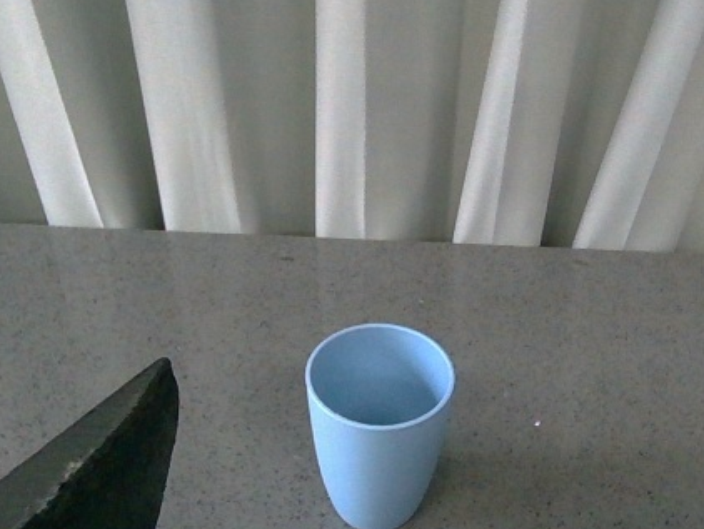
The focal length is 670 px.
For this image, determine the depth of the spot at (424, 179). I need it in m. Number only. 0.637
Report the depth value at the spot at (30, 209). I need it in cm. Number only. 72.4
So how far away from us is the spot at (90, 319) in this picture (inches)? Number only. 22.1
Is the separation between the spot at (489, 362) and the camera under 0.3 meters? No.
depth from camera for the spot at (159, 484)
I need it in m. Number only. 0.094
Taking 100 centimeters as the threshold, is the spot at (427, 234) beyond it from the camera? No.
